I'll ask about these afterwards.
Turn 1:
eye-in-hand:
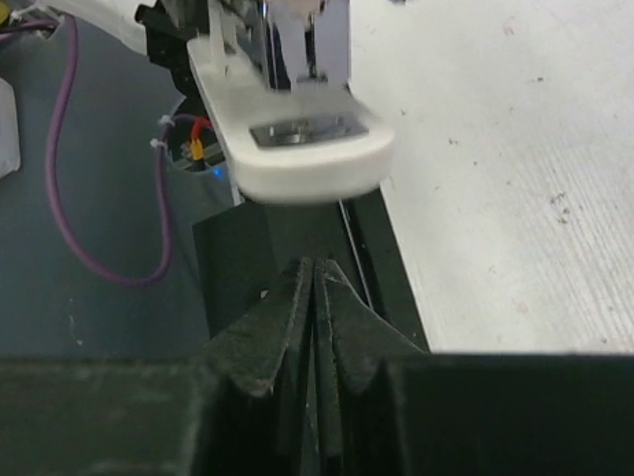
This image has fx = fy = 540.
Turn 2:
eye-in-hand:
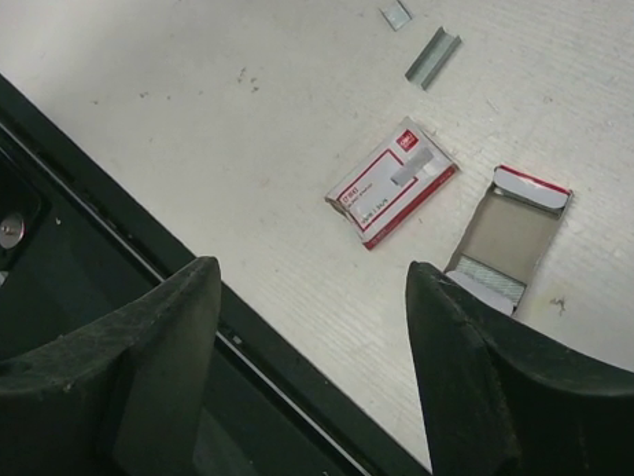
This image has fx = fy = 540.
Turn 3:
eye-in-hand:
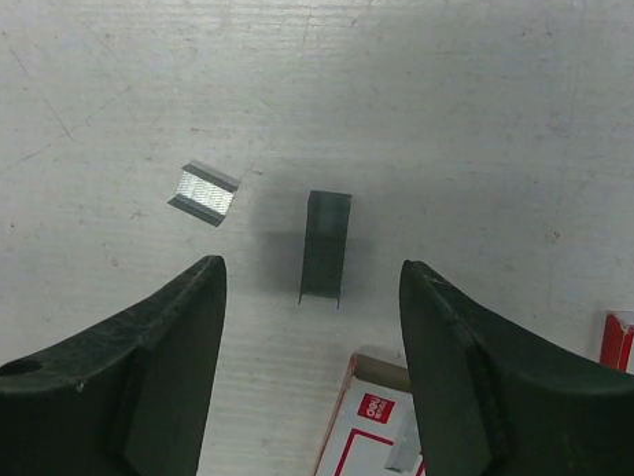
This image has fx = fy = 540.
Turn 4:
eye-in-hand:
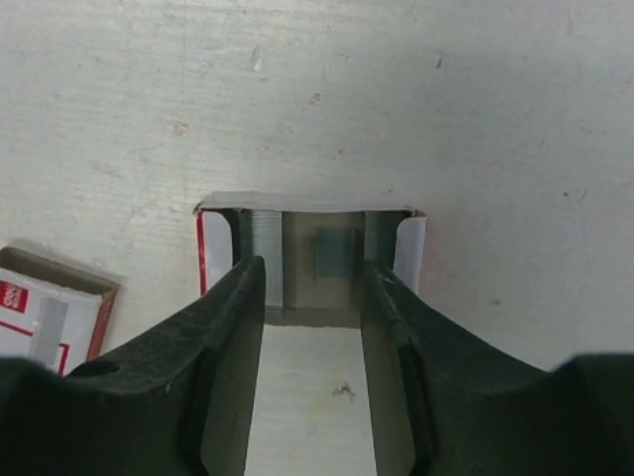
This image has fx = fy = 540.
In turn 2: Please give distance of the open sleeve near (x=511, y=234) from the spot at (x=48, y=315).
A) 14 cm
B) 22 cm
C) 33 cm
C

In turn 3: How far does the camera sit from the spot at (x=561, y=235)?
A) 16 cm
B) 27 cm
A

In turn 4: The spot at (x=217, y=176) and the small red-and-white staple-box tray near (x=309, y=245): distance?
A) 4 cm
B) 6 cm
A

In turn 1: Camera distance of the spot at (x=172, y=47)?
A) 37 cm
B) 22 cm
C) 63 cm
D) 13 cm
A

